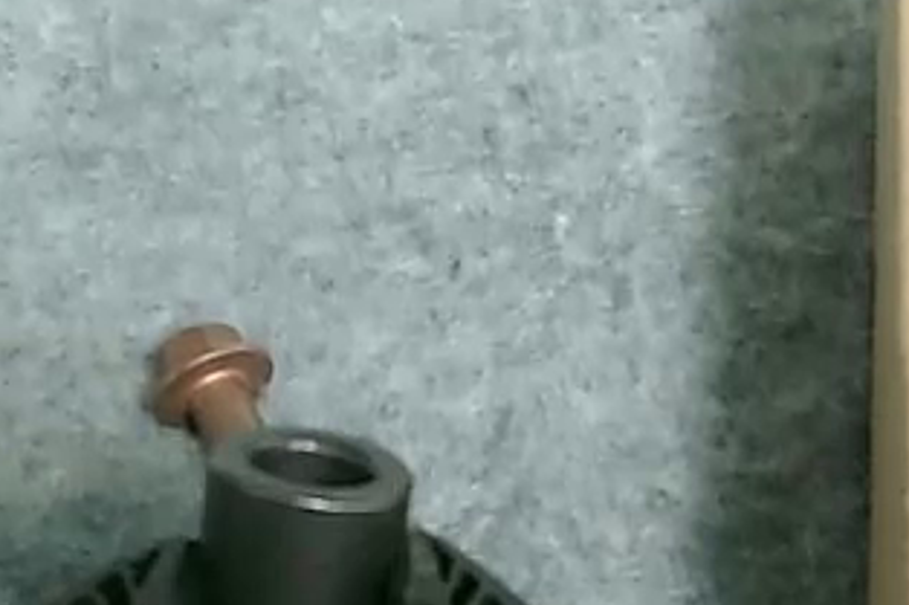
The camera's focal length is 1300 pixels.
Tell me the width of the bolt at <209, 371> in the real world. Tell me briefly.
19 millimetres
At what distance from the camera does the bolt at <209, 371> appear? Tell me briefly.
Somewhere near 205 millimetres.
